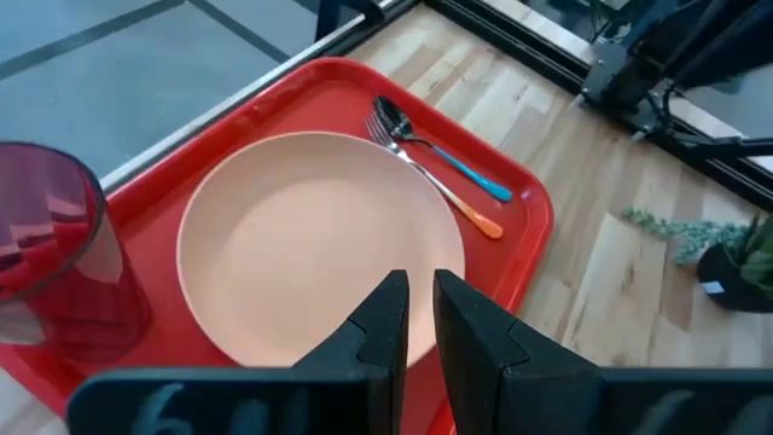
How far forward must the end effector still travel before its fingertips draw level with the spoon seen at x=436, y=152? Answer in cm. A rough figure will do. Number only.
39
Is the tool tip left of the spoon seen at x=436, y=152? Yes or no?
yes
